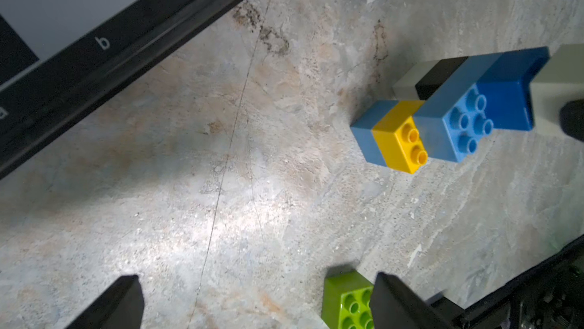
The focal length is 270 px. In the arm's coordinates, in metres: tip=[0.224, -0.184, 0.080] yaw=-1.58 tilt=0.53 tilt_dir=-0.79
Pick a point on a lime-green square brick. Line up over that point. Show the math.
Lime-green square brick: at (347, 316)
Where the gripper would land: (209, 212)
Error right in the image ≈ 0.092 m
Error up in the image ≈ -0.079 m
Image right, in the arm's axes = (cos(yaw), sin(yaw)) = (cos(-1.58), sin(-1.58)) = (-0.009, -1.000)
Image up, in the arm's axes = (-sin(yaw), cos(yaw)) = (1.000, -0.009)
Move = error right × image right + error up × image up = 0.092 × (-0.009, -1.000) + (-0.079) × (1.000, -0.009) = (-0.080, -0.091) m
Target = tip + move = (0.224, -0.184) + (-0.080, -0.091) = (0.144, -0.275) m
Length of the move = √((-0.080)² + (-0.091)²) = 0.121 m
Already lined up (within 0.02 m)? 0.121 ≥ 0.02, so no
